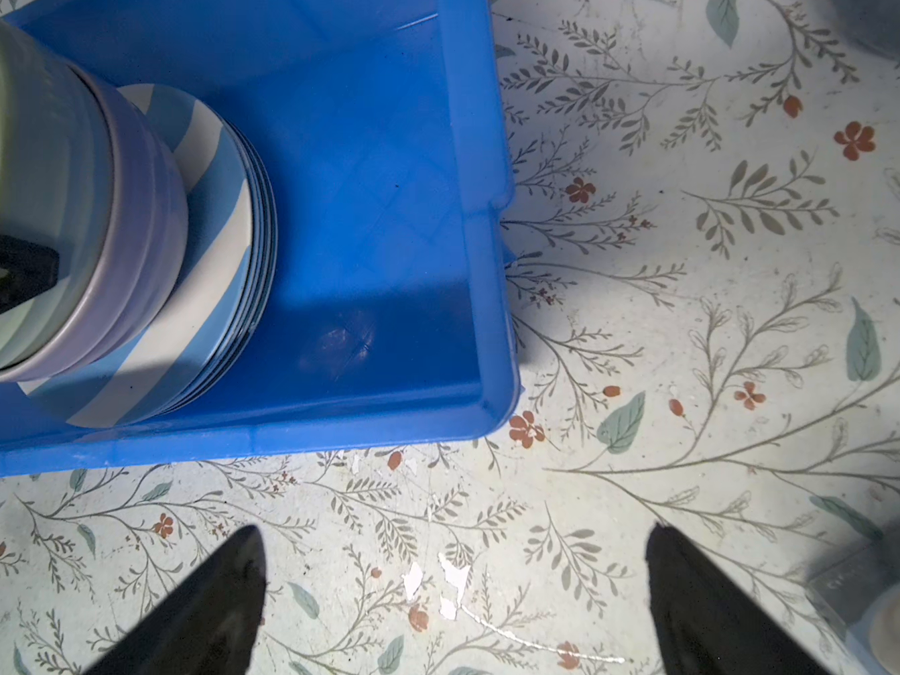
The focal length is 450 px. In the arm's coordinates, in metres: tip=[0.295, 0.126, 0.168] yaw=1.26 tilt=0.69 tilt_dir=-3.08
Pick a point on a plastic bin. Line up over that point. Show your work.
Plastic bin: pixel (396, 111)
Where the gripper would land: (540, 444)
Offset right in the picture ≈ -0.081 m
Offset up in the picture ≈ 0.188 m
Picture right, in the arm's axes = (cos(yaw), sin(yaw)) = (cos(1.26), sin(1.26)) = (0.306, 0.952)
Picture up, in the arm's axes = (-sin(yaw), cos(yaw)) = (-0.952, 0.306)
Move = offset right × picture right + offset up × picture up = -0.081 × (0.306, 0.952) + 0.188 × (-0.952, 0.306) = (-0.204, -0.020) m
Goal = tip + move = (0.295, 0.126) + (-0.204, -0.020) = (0.091, 0.106) m
Distance to move = √((-0.204)² + (-0.020)²) = 0.205 m
Lined up already (within 0.02 m)? 0.205 ≥ 0.02, so no
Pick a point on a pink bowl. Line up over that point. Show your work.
Pink bowl: pixel (138, 236)
Where the gripper would land: (540, 444)
Offset right in the picture ≈ -0.171 m
Offset up in the picture ≈ 0.095 m
Picture right, in the arm's axes = (cos(yaw), sin(yaw)) = (cos(1.26), sin(1.26)) = (0.306, 0.952)
Picture up, in the arm's axes = (-sin(yaw), cos(yaw)) = (-0.952, 0.306)
Move = offset right × picture right + offset up × picture up = -0.171 × (0.306, 0.952) + 0.095 × (-0.952, 0.306) = (-0.143, -0.134) m
Goal = tip + move = (0.295, 0.126) + (-0.143, -0.134) = (0.152, -0.008) m
Distance to move = √((-0.143)² + (-0.134)²) = 0.196 m
Lined up already (within 0.02 m)? 0.196 ≥ 0.02, so no
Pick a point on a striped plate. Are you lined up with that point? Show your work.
Striped plate: pixel (208, 181)
Where the gripper would land: (540, 444)
Offset right in the picture ≈ -0.187 m
Offset up in the picture ≈ 0.143 m
Picture right, in the arm's axes = (cos(yaw), sin(yaw)) = (cos(1.26), sin(1.26)) = (0.306, 0.952)
Picture up, in the arm's axes = (-sin(yaw), cos(yaw)) = (-0.952, 0.306)
Move = offset right × picture right + offset up × picture up = -0.187 × (0.306, 0.952) + 0.143 × (-0.952, 0.306) = (-0.193, -0.134) m
Goal = tip + move = (0.295, 0.126) + (-0.193, -0.134) = (0.102, -0.008) m
Distance to move = √((-0.193)² + (-0.134)²) = 0.235 m
Lined up (within 0.02 m)? 0.235 ≥ 0.02, so no
